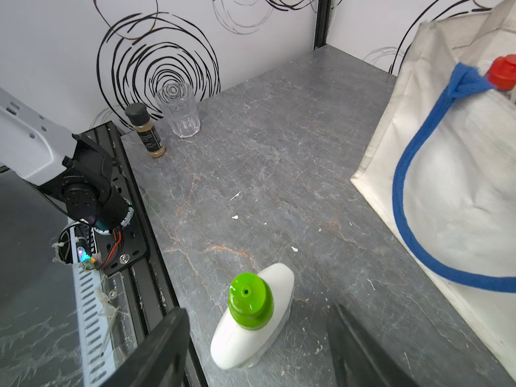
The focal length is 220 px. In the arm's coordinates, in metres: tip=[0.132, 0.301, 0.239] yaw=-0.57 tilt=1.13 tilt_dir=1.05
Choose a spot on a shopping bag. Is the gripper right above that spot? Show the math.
Shopping bag: pixel (474, 207)
Where the gripper would land: (270, 340)
Gap right in the image ~ 0.201 m
Gap up in the image ~ 0.102 m
Image right, in the arm's axes = (cos(yaw), sin(yaw)) = (cos(-0.57), sin(-0.57)) = (0.842, -0.540)
Image up, in the arm's axes = (-sin(yaw), cos(yaw)) = (0.540, 0.842)
Move = gap right * image right + gap up * image up = 0.201 * (0.842, -0.540) + 0.102 * (0.540, 0.842) = (0.224, -0.023) m
New position = tip + move = (0.132, 0.301) + (0.224, -0.023) = (0.356, 0.278) m
Distance to move = sqrt(0.224**2 + (-0.023)**2) = 0.225 m
Lined up (within 0.02 m)? 0.225 >= 0.02, so no
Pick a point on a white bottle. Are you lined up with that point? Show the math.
White bottle: pixel (256, 334)
Where the gripper would land: (270, 340)
Gap right in the image ~ -0.009 m
Gap up in the image ~ 0.001 m
Image right, in the arm's axes = (cos(yaw), sin(yaw)) = (cos(-0.57), sin(-0.57)) = (0.842, -0.540)
Image up, in the arm's axes = (-sin(yaw), cos(yaw)) = (0.540, 0.842)
Move = gap right * image right + gap up * image up = -0.009 * (0.842, -0.540) + 0.001 * (0.540, 0.842) = (-0.007, 0.006) m
New position = tip + move = (0.132, 0.301) + (-0.007, 0.006) = (0.125, 0.307) m
Distance to move = sqrt((-0.007)**2 + 0.006**2) = 0.009 m
Lined up (within 0.02 m)? 0.009 < 0.02, so yes
